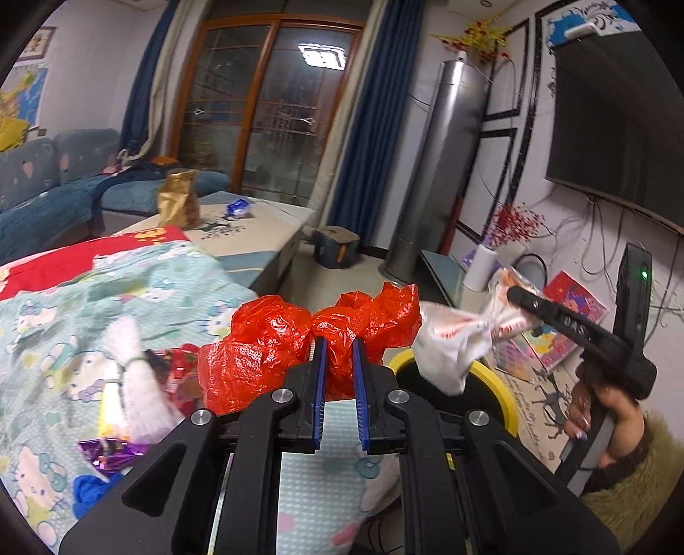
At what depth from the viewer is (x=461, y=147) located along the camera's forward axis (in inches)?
61.36

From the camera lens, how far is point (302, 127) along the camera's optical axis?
2.119 m

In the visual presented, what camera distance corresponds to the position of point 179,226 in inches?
35.96

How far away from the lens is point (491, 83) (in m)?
1.364

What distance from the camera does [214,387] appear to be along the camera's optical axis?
0.354ft

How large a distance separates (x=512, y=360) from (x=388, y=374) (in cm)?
72.8

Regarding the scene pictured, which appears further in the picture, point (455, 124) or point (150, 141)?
point (150, 141)

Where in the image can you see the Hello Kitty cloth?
[85,299]

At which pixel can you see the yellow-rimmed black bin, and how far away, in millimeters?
[500, 384], 423 millimeters

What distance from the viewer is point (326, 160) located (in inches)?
74.86

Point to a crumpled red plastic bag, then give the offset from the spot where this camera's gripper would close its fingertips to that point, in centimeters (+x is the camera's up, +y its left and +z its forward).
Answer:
[265,346], offset (0.4, 3.5, -1.3)

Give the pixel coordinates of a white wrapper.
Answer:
[137, 384]

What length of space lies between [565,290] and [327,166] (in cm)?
179.1

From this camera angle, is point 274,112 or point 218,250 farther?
point 274,112

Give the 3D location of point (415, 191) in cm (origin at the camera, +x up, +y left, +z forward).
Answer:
(63.3, -53.9, 174.2)

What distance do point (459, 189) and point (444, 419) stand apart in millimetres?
2053

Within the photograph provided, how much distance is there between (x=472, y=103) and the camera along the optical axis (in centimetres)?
139.5

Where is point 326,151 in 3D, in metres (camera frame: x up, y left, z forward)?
(1.010, 0.103, 1.873)

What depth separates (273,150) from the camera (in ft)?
7.279

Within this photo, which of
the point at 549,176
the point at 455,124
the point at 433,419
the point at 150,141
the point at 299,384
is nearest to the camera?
the point at 433,419

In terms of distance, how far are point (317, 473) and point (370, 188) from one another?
2.035 meters
